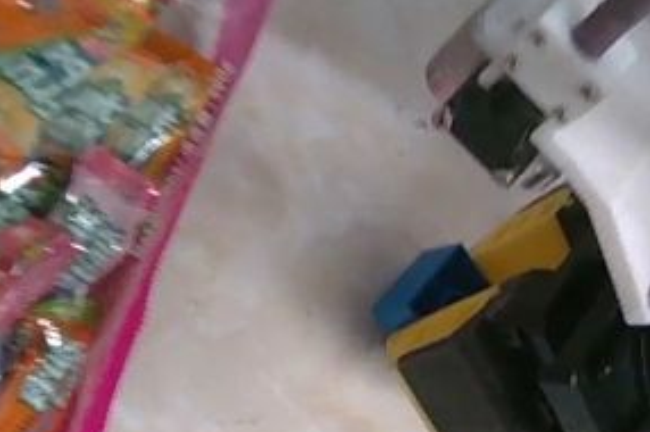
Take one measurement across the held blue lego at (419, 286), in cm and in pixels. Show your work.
Real size ≈ 3.5 cm
Edge pixels: (374, 310), (471, 260)
Size in the image = √((471 - 374)² + (310 - 260)²) = 109 px
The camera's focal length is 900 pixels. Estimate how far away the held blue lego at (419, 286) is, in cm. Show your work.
Depth = focal length × real size / size in the image = 900 × 3.5 / 109 = 28.9 cm
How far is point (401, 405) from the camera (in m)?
0.308
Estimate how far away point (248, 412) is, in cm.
27.4
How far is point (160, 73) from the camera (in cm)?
22.7
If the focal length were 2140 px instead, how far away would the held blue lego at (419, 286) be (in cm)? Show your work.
Depth = focal length × real size / size in the image = 2140 × 3.5 / 109 = 68.7 cm
